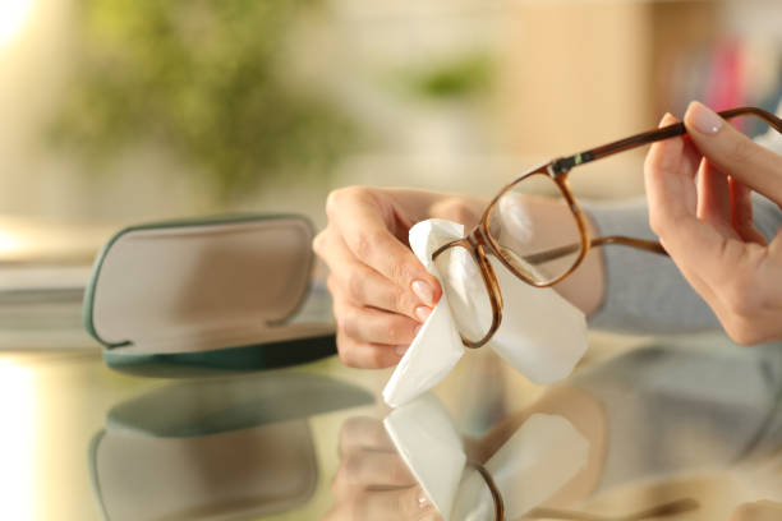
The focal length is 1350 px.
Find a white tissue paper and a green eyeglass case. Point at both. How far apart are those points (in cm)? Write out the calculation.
White tissue paper: at (516, 339), depth ≈ 73.3 cm
Green eyeglass case: at (205, 296), depth ≈ 90.3 cm
Difference in the image plane ≈ 19.4 cm
Depth difference = 90.3 - 73.3 = 17.0 cm
Straight-line distance = √(difference in the image plane² + depth difference²) = √(19.4² + 17.0²) = 25.8 cm
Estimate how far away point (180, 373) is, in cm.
80.5
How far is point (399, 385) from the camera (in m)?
0.70
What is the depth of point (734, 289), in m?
0.69
